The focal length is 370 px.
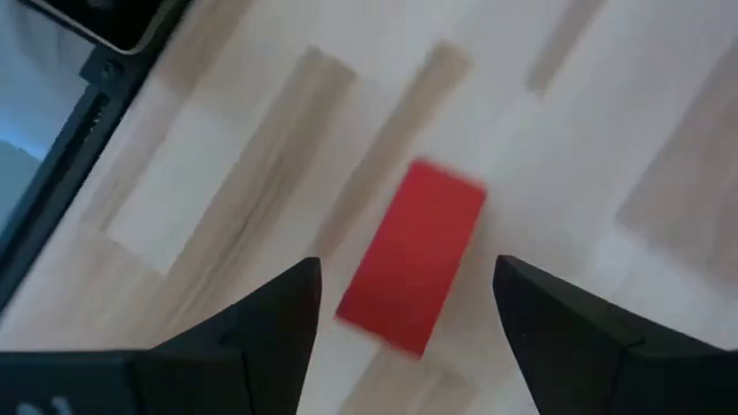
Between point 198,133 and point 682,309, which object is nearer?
point 682,309

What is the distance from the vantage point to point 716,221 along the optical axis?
12.7 cm

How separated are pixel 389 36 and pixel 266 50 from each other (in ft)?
0.160

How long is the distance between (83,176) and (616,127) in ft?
0.688

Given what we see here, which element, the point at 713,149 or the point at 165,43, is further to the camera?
the point at 165,43

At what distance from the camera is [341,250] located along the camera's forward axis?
13.9 cm

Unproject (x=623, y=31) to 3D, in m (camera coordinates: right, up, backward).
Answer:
(0.091, 0.065, -0.134)

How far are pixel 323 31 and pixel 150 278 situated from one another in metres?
0.119

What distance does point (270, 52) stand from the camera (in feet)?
0.483

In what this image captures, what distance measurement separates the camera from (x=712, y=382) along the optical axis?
4.5cm

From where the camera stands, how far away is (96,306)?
0.492ft

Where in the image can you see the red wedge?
(412, 271)

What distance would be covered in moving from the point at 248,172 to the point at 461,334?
0.329ft

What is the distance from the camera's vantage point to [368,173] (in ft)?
0.457

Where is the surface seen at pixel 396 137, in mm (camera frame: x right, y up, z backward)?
(8, 27, -139)

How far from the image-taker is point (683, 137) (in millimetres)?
130

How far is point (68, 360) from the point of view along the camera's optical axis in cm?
3.4
